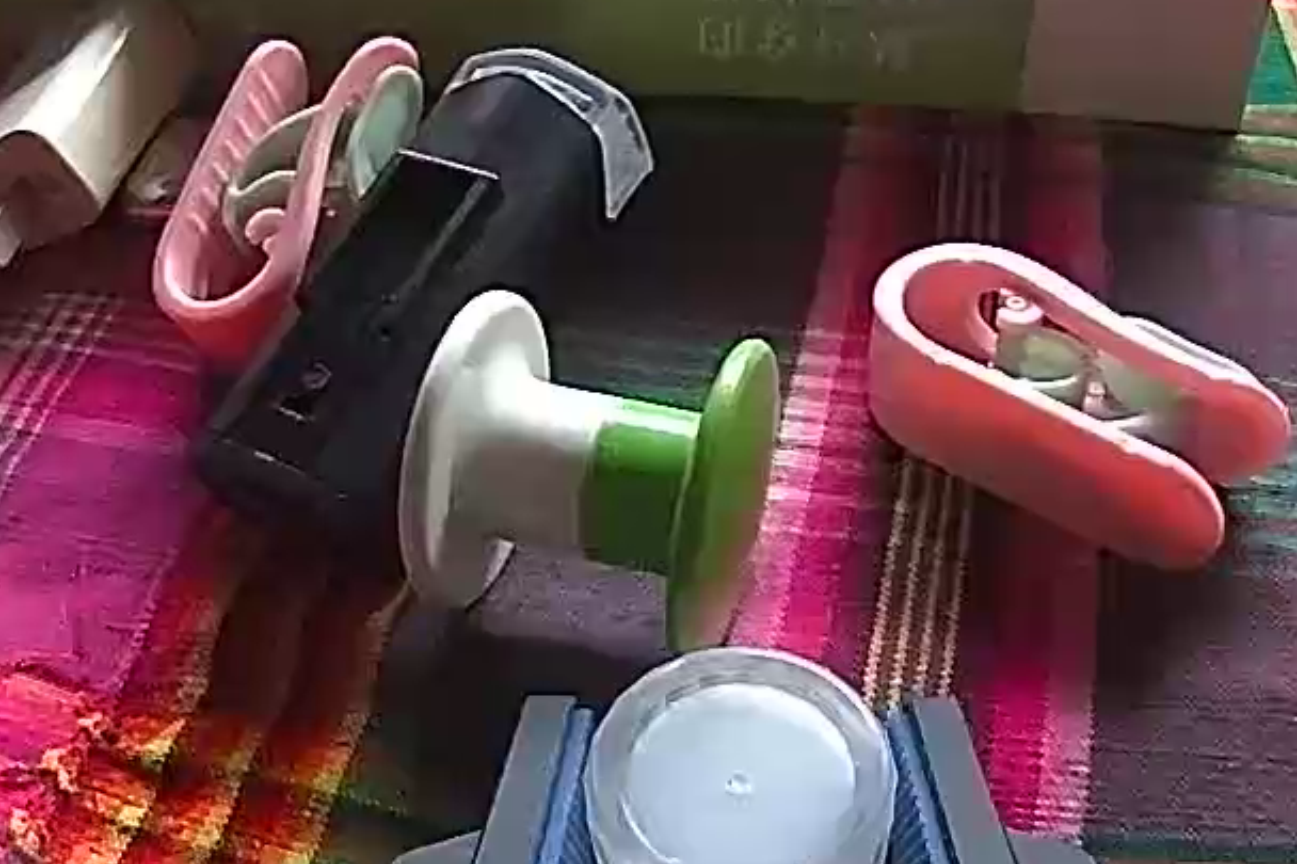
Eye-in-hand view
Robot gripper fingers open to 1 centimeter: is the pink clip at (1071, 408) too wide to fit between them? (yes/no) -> yes
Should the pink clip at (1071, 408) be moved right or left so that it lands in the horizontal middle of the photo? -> left
